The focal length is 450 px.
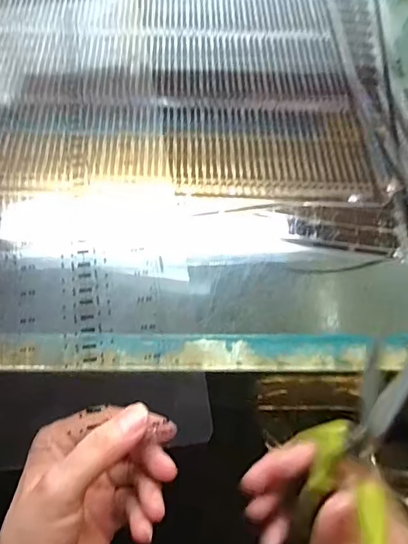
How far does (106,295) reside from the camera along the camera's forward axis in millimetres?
301

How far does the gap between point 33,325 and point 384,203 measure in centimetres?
26.6

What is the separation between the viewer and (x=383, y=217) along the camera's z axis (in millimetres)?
345

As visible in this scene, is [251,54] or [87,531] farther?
[251,54]

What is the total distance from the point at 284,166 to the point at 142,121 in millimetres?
122

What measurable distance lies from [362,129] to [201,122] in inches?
5.21

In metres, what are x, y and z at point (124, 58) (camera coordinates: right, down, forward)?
(-0.072, -0.197, 0.384)

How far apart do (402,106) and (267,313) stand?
0.228 meters

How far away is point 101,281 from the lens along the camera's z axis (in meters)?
0.304

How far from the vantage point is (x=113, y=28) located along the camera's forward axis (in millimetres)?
400

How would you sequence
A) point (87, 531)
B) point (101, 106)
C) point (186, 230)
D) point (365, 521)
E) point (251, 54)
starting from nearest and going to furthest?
1. point (365, 521)
2. point (87, 531)
3. point (186, 230)
4. point (101, 106)
5. point (251, 54)

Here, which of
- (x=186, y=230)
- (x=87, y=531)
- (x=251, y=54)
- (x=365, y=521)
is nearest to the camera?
(x=365, y=521)

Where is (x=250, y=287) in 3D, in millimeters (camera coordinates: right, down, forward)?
(30, 8, 316)

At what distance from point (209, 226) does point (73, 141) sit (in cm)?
13.1

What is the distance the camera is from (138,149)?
1.137 feet

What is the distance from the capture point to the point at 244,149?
0.358 m

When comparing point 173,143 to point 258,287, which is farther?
point 173,143

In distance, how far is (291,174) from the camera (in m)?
0.353

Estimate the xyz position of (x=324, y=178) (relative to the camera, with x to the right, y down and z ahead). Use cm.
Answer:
(9.3, -7.4, 35.4)

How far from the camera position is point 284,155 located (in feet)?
1.180

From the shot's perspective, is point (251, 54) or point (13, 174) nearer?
point (13, 174)

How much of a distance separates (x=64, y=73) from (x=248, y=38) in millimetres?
180

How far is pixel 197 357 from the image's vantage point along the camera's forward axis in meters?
0.299
